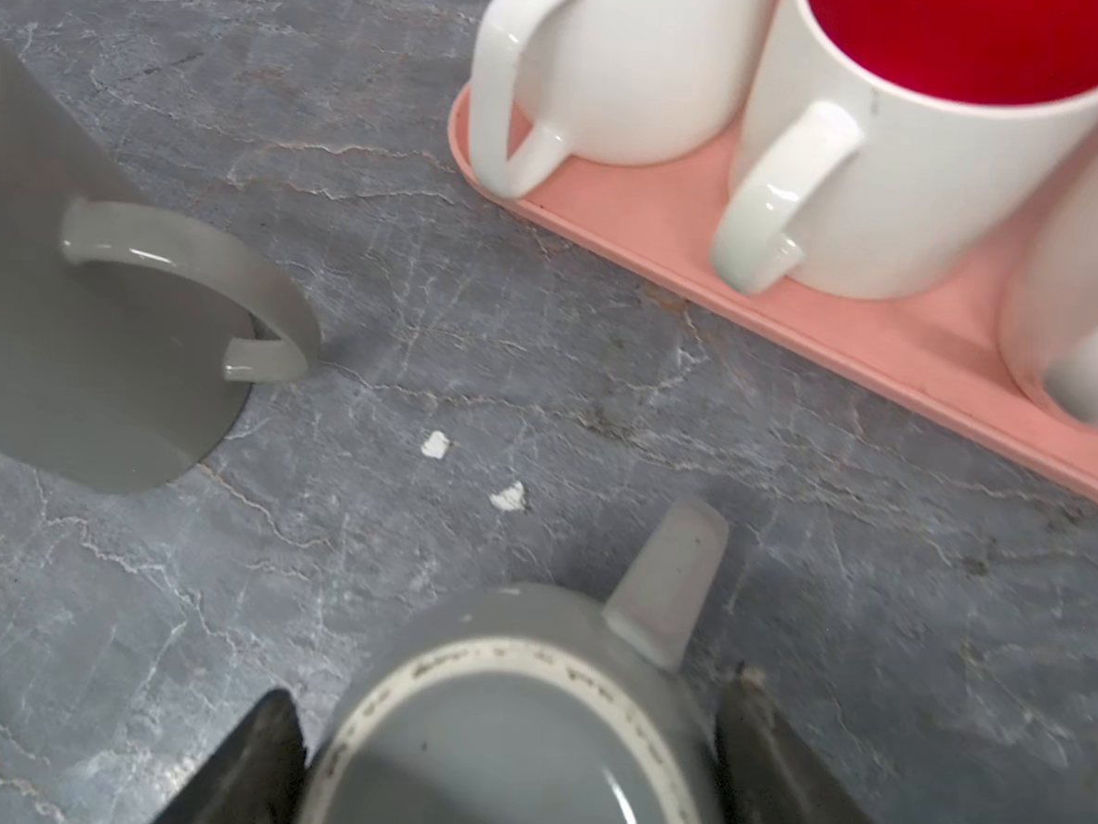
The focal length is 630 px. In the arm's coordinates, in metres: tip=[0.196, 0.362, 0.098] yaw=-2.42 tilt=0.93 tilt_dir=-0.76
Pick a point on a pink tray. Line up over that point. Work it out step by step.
Pink tray: pixel (963, 367)
Where the gripper would land: (500, 727)
Gap right in the image ~ 0.137 m
Gap up in the image ~ 0.090 m
Image right, in the arm's axes = (cos(yaw), sin(yaw)) = (cos(-2.42), sin(-2.42)) = (-0.751, -0.661)
Image up, in the arm's axes = (-sin(yaw), cos(yaw)) = (0.661, -0.751)
Move = gap right * image right + gap up * image up = 0.137 * (-0.751, -0.661) + 0.090 * (0.661, -0.751) = (-0.043, -0.158) m
Goal = tip + move = (0.196, 0.362) + (-0.043, -0.158) = (0.153, 0.204) m
Length of the move = sqrt((-0.043)**2 + (-0.158)**2) = 0.164 m
Lined up already (within 0.02 m)? 0.164 >= 0.02, so no
